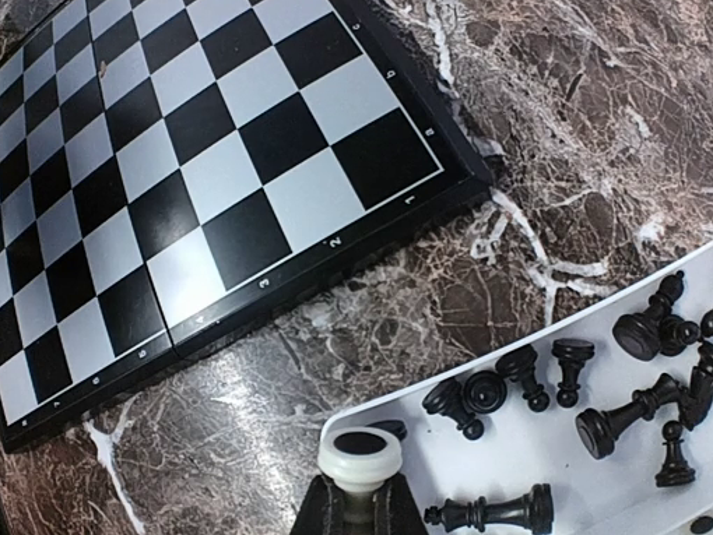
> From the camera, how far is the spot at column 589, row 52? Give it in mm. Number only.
181
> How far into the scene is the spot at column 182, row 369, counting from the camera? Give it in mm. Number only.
201
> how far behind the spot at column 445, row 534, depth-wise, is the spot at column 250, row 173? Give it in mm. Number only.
34
